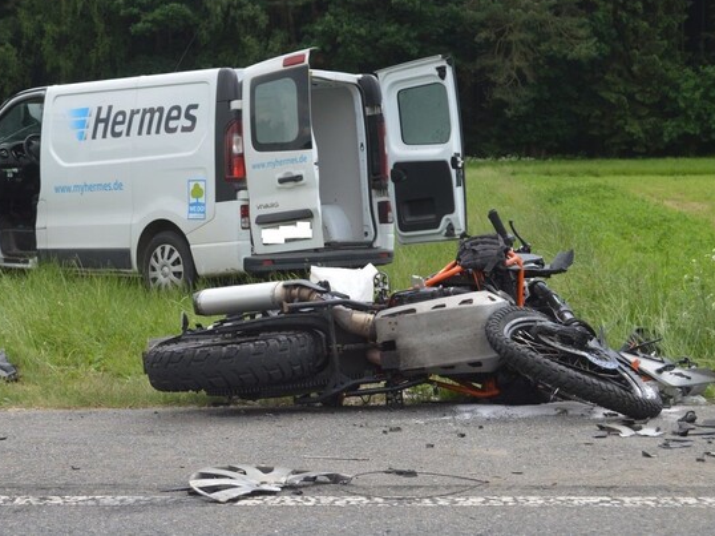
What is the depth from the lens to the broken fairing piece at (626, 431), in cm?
1109.4
